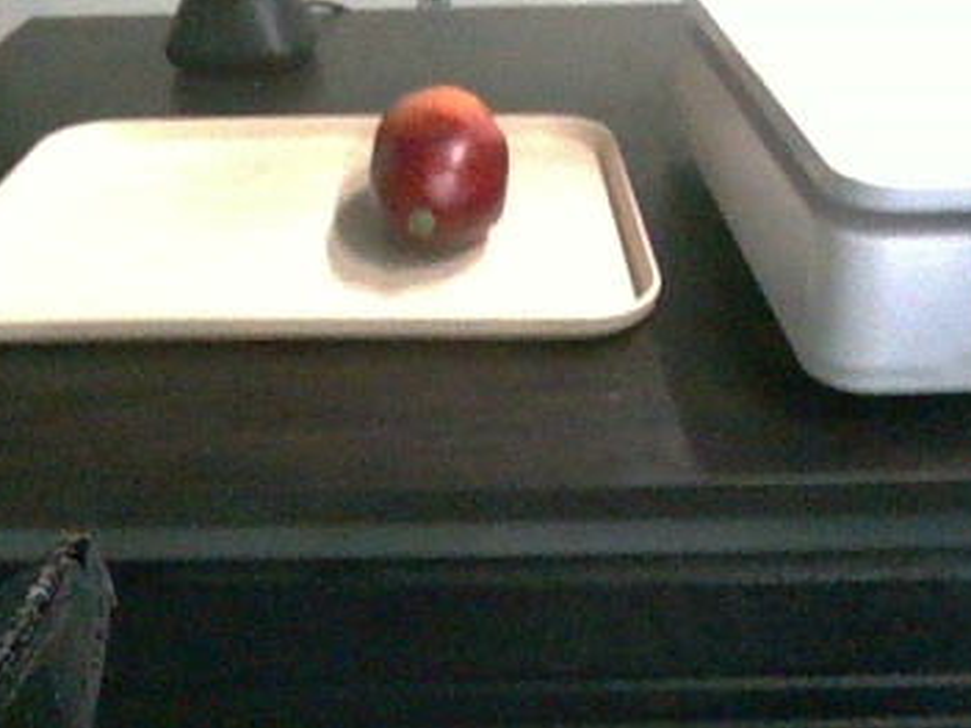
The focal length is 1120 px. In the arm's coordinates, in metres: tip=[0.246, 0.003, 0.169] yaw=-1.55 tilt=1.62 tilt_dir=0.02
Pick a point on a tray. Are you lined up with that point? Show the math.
Tray: at (186, 236)
Going straight down, the gripper lands: below the image
Offset right in the image ≈ -0.134 m
Offset up in the image ≈ 0.396 m
Image right, in the arm's axes = (cos(yaw), sin(yaw)) = (cos(-1.55), sin(-1.55)) = (0.021, -1.000)
Image up, in the arm's axes = (-sin(yaw), cos(yaw)) = (1.000, 0.021)
Move = offset right × image right + offset up × image up = -0.134 × (0.021, -1.000) + 0.396 × (1.000, 0.021) = (0.393, 0.142) m
Goal = tip + move = (0.246, 0.003) + (0.393, 0.142) = (0.639, 0.145) m
Length of the move = √(0.393² + 0.142²) = 0.418 m
Lined up (within 0.02 m)? 0.418 ≥ 0.02, so no
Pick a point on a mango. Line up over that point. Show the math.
Mango: at (438, 167)
Going straight down, the gripper lands: below the image
Offset right in the image ≈ -0.016 m
Offset up in the image ≈ 0.362 m
Image right, in the arm's axes = (cos(yaw), sin(yaw)) = (cos(-1.55), sin(-1.55)) = (0.021, -1.000)
Image up, in the arm's axes = (-sin(yaw), cos(yaw)) = (1.000, 0.021)
Move = offset right × image right + offset up × image up = -0.016 × (0.021, -1.000) + 0.362 × (1.000, 0.021) = (0.362, 0.024) m
Goal = tip + move = (0.246, 0.003) + (0.362, 0.024) = (0.608, 0.027) m
Length of the move = √(0.362² + 0.024²) = 0.363 m
Lined up before moving (within 0.02 m)? 0.363 ≥ 0.02, so no
